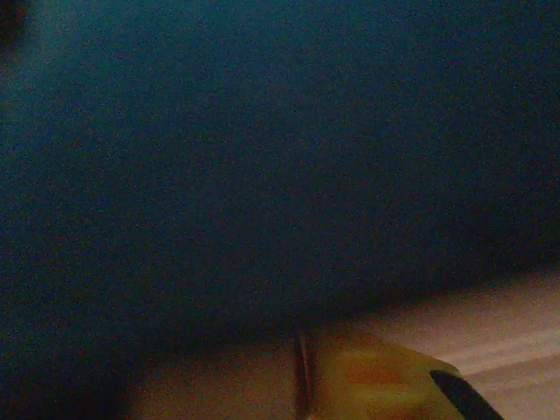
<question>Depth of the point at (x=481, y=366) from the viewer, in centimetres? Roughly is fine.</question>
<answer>14</answer>
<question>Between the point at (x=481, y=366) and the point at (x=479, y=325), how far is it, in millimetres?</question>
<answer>16</answer>
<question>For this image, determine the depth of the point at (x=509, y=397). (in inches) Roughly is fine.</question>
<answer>5</answer>
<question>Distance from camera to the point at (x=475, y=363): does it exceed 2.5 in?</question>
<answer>Yep.</answer>
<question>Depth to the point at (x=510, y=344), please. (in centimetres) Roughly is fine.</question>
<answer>14</answer>
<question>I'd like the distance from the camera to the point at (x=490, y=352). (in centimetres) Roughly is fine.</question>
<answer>14</answer>
